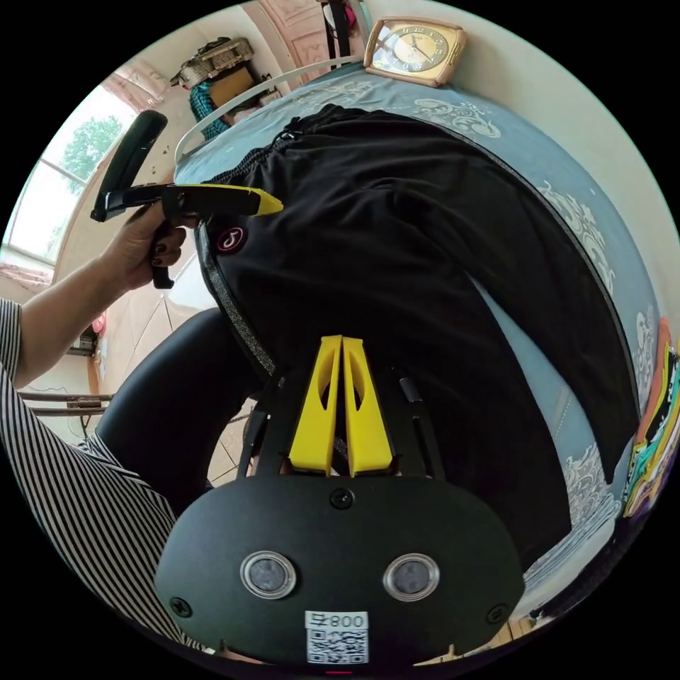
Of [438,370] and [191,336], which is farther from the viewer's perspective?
[191,336]

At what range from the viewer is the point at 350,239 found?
0.616 feet

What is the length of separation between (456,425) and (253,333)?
8.44 inches

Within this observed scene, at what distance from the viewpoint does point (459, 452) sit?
0.151m

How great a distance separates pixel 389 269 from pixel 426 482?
175 millimetres

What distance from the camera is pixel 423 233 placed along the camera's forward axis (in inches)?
7.06

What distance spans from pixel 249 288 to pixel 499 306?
0.875 ft

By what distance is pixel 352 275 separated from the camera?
182 millimetres

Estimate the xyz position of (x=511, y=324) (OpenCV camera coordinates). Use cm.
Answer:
(18.0, -2.4, 16.6)

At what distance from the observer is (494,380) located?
0.495 feet

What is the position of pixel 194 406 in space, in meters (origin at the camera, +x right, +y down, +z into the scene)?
(-0.184, 0.074, 0.199)

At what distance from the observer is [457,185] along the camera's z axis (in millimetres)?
179

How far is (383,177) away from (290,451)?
28.6cm

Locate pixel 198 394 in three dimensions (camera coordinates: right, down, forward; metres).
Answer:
(-0.177, 0.058, 0.201)

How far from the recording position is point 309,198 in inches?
7.85

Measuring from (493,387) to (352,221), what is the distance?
0.716 feet

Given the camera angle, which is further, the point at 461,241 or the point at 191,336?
the point at 191,336

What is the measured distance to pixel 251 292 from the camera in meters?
0.192

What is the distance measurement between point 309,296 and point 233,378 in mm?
148

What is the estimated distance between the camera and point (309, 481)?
0.048 m
